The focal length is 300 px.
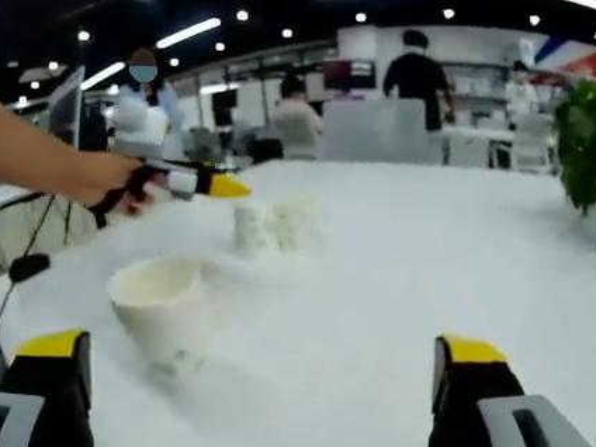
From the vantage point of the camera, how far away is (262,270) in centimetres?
41.5

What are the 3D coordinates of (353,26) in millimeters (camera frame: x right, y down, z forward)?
(1111, -3469, 4420)

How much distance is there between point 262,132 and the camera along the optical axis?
493.7 centimetres

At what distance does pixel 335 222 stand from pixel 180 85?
18.488 ft

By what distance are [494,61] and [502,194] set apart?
4.686 meters

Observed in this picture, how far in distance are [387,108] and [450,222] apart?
0.720 metres

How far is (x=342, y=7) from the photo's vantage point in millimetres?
4042

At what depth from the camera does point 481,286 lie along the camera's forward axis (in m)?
0.329

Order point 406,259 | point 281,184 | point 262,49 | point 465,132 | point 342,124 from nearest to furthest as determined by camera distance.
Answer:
point 406,259 → point 281,184 → point 342,124 → point 465,132 → point 262,49

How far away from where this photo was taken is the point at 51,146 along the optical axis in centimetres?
24.3

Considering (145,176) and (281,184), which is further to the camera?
(281,184)

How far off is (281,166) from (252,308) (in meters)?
0.898

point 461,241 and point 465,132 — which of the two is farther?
point 465,132

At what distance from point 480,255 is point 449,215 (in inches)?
6.96

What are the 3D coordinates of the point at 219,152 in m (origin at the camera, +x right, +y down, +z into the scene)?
(-1.455, -1.340, 5.377)

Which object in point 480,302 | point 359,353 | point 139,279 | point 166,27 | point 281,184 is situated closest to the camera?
point 139,279

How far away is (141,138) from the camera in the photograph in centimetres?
30.9

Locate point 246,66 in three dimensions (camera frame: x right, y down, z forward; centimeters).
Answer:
(-90.5, -297.0, 504.0)

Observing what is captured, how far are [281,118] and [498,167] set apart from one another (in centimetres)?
204.6

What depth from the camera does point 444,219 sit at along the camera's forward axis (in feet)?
1.783

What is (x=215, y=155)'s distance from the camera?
5414 millimetres

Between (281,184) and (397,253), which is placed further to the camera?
(281,184)

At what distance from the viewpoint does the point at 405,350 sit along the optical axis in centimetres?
25.2
